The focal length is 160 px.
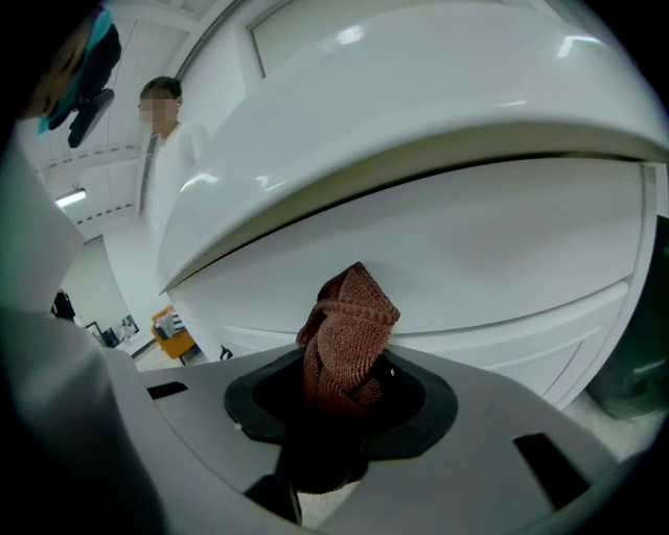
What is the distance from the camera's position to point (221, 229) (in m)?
0.07

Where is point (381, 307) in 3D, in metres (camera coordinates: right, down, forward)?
(0.022, 0.023, 0.081)

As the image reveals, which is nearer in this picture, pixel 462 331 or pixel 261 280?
pixel 462 331

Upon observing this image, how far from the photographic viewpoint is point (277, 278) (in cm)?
11.8

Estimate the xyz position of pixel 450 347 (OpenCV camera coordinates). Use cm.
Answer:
(7.6, 5.6, 8.8)

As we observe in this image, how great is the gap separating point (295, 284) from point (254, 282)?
0.05 metres

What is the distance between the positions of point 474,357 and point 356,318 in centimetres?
9.7

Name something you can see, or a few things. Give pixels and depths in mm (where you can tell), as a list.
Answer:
- cloth (351, 334): 76 mm
- white panel (491, 260)

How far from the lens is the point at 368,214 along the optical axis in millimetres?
75

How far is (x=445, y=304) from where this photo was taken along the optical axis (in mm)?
79

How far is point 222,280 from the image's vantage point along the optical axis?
0.512ft

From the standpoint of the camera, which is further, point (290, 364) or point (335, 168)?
point (290, 364)

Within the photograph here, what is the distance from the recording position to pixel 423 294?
8.2 cm

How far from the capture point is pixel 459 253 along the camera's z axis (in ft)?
0.22

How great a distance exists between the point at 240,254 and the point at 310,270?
7.0cm

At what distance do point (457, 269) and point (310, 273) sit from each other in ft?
0.28

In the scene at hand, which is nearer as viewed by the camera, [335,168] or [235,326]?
[335,168]

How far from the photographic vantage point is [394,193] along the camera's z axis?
67 millimetres
